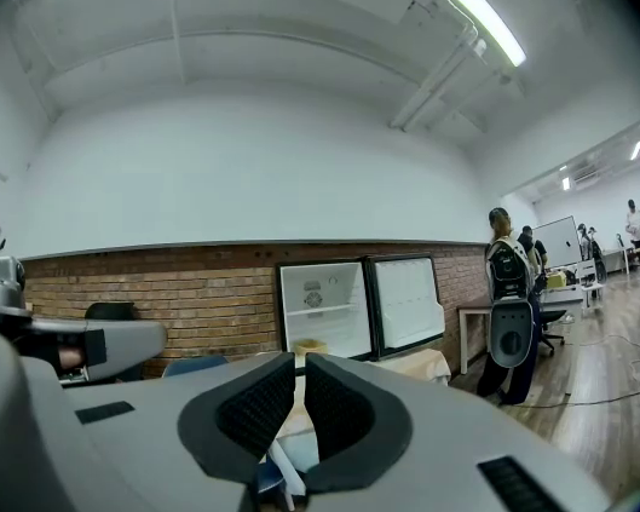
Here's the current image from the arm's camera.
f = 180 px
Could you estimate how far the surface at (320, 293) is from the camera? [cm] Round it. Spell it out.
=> one hundred centimetres
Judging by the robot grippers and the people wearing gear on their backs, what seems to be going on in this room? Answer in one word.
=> Robotics
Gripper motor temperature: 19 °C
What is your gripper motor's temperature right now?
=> 19 °C
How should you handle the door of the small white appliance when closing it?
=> Swing it gently on its hinge until it seals, after checking that nothing is in the way.
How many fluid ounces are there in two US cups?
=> There are 16 US fluid ounces in two US cups.
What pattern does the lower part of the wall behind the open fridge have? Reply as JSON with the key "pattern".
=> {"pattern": "brick"}
